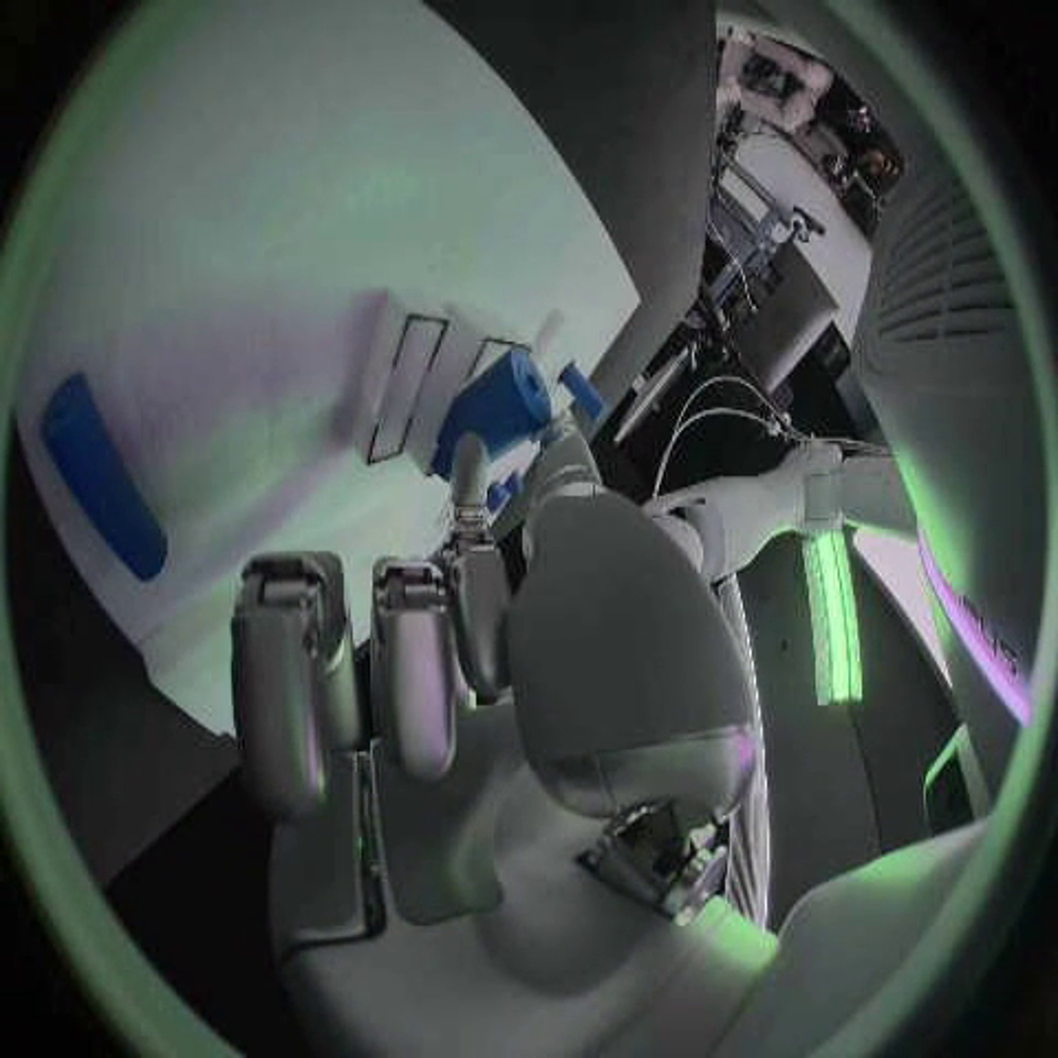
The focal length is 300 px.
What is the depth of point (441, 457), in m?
0.137
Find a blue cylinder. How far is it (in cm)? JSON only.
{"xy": [505, 406], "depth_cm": 11.0}
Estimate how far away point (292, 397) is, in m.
0.074
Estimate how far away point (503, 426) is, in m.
0.113
